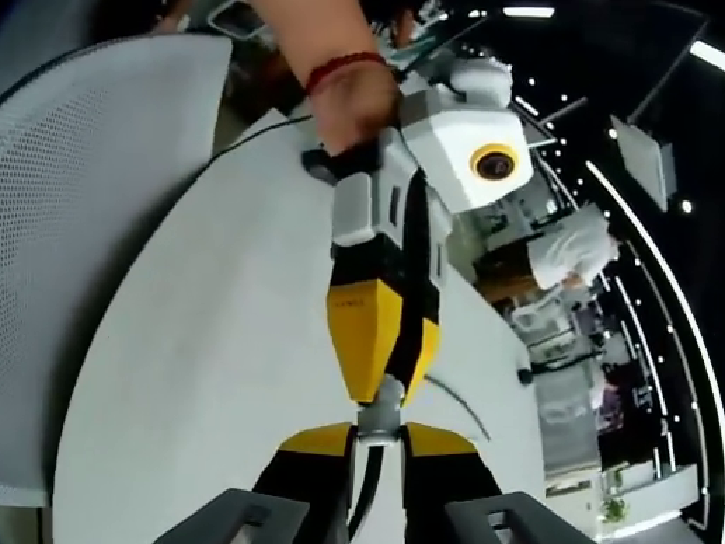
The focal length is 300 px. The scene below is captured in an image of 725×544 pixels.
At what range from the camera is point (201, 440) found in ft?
0.65

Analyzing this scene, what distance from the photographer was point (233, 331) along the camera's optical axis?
0.27m

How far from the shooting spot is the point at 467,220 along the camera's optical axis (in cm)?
410.2

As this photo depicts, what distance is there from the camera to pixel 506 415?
2.141ft

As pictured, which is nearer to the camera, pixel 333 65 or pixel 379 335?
pixel 379 335

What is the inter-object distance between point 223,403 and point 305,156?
15.79 inches

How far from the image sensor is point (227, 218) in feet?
1.06

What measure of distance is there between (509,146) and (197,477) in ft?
1.06

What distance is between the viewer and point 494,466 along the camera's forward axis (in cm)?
50.2

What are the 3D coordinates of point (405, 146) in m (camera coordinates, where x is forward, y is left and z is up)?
(0.149, -0.023, 0.068)

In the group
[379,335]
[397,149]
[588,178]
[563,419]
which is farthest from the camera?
[588,178]

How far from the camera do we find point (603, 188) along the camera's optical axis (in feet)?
11.92

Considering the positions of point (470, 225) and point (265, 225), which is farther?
point (470, 225)

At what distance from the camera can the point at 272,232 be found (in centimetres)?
36.9

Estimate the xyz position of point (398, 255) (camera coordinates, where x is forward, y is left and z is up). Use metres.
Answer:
(0.130, -0.016, 0.007)

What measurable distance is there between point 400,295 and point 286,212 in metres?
0.32

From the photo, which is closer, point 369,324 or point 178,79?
point 369,324

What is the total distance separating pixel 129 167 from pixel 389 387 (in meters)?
0.28

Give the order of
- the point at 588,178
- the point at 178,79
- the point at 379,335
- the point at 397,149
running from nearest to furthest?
the point at 379,335 < the point at 397,149 < the point at 178,79 < the point at 588,178

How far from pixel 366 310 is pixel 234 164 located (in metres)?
0.35

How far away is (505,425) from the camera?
24.47 inches

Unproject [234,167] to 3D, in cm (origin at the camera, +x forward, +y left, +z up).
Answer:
(36.3, 17.4, 14.3)

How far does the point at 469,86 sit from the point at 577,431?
121.4 cm
